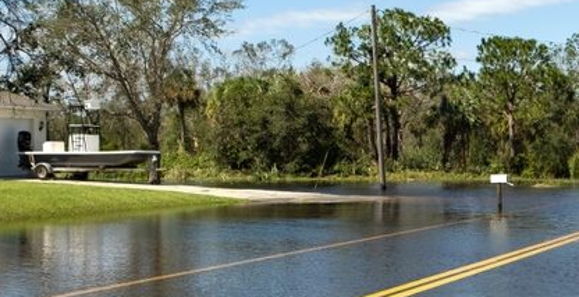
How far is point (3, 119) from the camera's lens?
160 ft

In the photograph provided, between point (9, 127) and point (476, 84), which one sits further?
point (476, 84)

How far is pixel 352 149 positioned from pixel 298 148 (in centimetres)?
634

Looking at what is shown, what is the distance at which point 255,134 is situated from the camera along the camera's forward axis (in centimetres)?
5785

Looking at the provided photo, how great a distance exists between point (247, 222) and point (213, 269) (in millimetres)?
9522

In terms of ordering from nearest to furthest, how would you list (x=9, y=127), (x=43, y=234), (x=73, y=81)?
(x=43, y=234), (x=9, y=127), (x=73, y=81)

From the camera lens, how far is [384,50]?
59924 millimetres

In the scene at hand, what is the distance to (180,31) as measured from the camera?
65342 mm

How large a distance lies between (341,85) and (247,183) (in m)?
20.6

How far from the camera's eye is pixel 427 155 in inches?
2466

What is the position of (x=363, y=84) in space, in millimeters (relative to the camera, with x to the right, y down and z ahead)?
(4642, -3977, 60337)

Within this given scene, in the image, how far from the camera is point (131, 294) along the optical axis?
37.8 feet

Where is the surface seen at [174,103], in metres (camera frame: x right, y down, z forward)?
(-7.63, -2.99, 67.11)

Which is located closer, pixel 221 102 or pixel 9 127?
pixel 9 127

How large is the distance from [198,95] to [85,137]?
17.8m

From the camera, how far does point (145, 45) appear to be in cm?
6558

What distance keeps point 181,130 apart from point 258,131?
11189 mm

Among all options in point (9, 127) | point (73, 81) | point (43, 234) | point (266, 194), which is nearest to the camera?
point (43, 234)

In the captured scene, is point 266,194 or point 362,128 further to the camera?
point 362,128

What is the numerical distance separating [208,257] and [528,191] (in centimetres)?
2648

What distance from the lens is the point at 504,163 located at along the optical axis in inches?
2379

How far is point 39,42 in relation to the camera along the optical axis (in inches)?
884

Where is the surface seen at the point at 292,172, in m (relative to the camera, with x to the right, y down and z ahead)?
(0.25, 1.41, 58.17)
